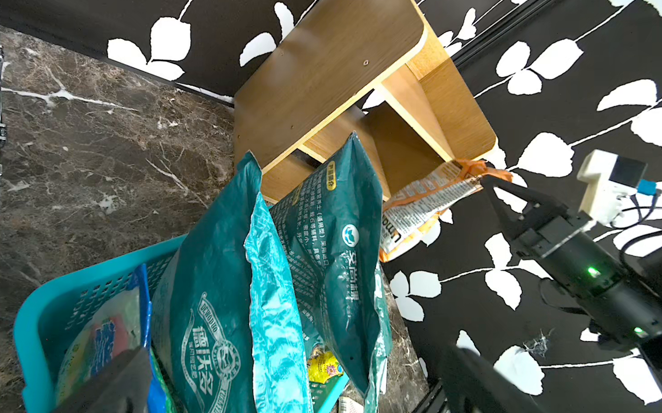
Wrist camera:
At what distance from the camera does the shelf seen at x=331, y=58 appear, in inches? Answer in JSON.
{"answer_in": 18.2}

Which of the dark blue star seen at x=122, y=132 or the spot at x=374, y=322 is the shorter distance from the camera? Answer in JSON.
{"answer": null}

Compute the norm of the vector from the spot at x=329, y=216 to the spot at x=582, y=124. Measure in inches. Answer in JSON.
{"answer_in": 30.1}

